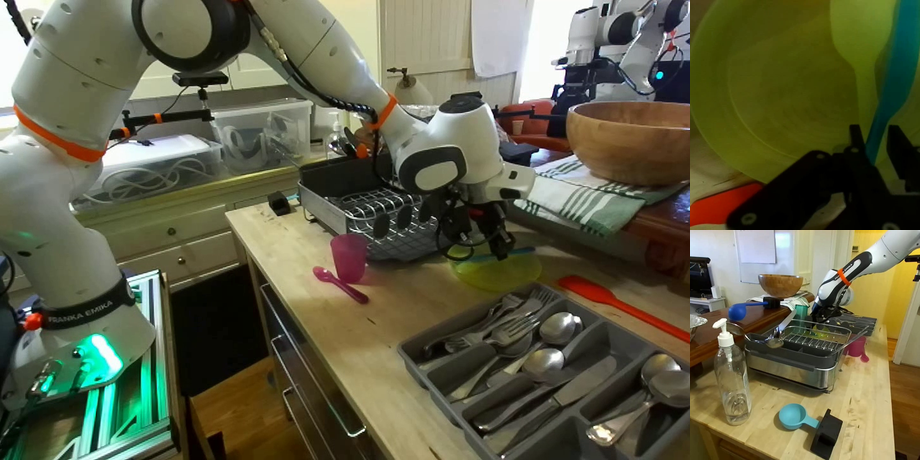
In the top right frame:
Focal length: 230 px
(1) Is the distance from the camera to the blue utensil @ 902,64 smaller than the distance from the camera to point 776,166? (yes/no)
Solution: Yes.
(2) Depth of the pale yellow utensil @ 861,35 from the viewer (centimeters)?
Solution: Its depth is about 13.1 centimeters.
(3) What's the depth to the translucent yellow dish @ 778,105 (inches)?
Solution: 6.6 inches, roughly.
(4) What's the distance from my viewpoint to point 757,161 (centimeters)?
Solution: Estimated at 18.7 centimeters.
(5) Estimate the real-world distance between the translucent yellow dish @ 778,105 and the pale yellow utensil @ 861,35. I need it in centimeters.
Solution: Best guess: 7.3 centimeters.
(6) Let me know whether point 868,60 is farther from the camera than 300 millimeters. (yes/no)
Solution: No.
